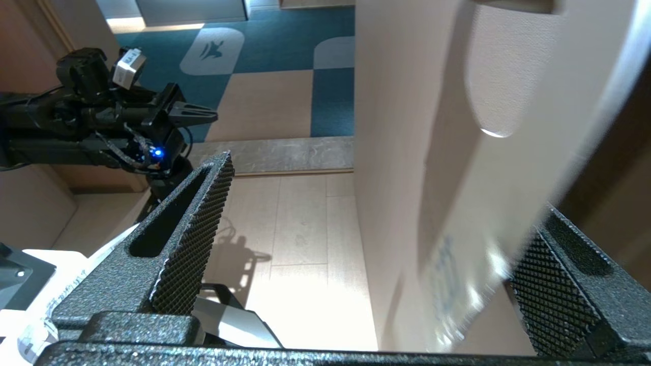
1. Camera distance of point (438,178)? [centimetres]
It's roughly 32.7 centimetres from the lens.
2. How far away does point (404,315) sit from the point where this was shot? [centimetres]
55.3 centimetres, roughly.
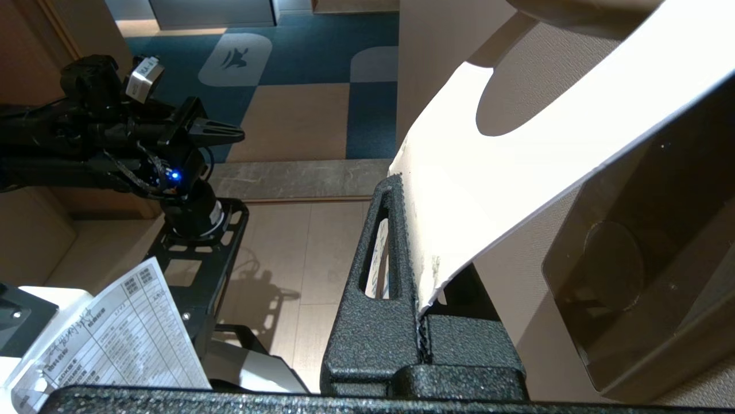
3. Camera distance of point (229,212)? [centimetres]
It's roughly 68.3 centimetres from the lens.
4. How far away does point (235,87) sit from the point where this was shot? [centimetres]
217.3 centimetres, roughly.
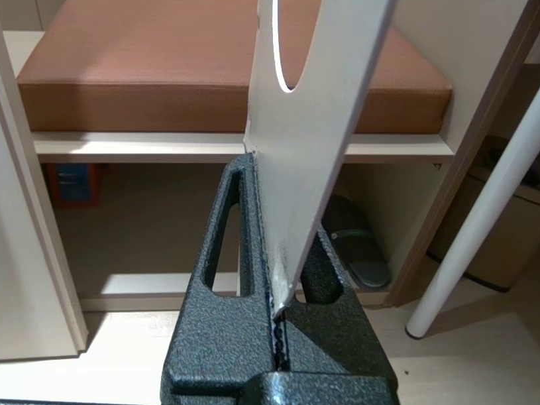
5. Camera distance of point (448,111)? [centimetres]
It's roughly 75.7 centimetres from the lens.
6. How far away does point (283,16) sit from the point where this was shot? [centimetres]
89.0 centimetres, roughly.
